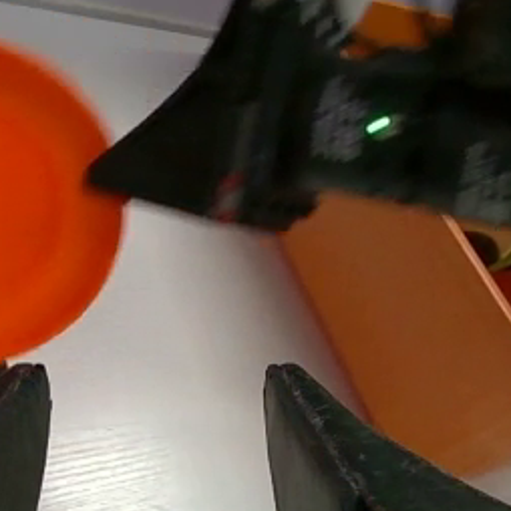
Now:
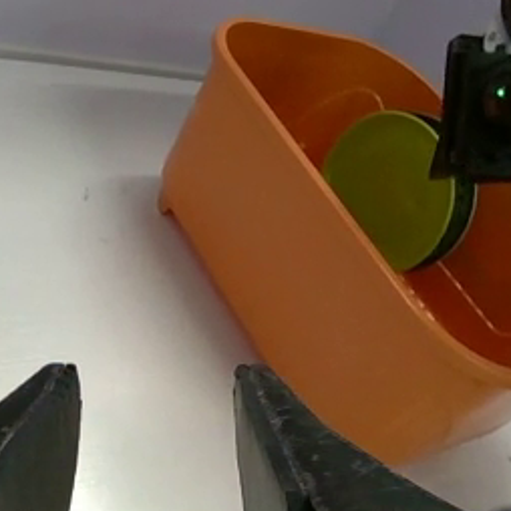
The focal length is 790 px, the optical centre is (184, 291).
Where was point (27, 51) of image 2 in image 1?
[114, 12]
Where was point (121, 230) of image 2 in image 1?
hidden
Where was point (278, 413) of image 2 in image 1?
on the gripper
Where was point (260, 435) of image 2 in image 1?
on the gripper
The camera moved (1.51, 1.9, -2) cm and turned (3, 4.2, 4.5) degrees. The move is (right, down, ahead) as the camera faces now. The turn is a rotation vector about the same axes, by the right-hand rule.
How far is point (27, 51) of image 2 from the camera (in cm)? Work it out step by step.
Match in image 1: (114, 12)
Lens distortion: small
Corrected for the turn = (114, 12) rotated by (-3, -4.2, -4.5) degrees = (37, 64)
Parallax in y = 64 - 51 = 13 px
Pixels from centre = 64 - 291 = -227 px
Depth = (focal length * move down - pixels from centre * move ahead) / parallax = (790 * 1.9 - (-227) * (-2)) / 13 = (1501 - 454) / 13 = 1047 / 13 = 80.5 cm
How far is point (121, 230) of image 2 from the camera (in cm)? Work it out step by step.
Match in image 1: hidden, so can't triangulate
Depth by eye ≈ 66.5 cm
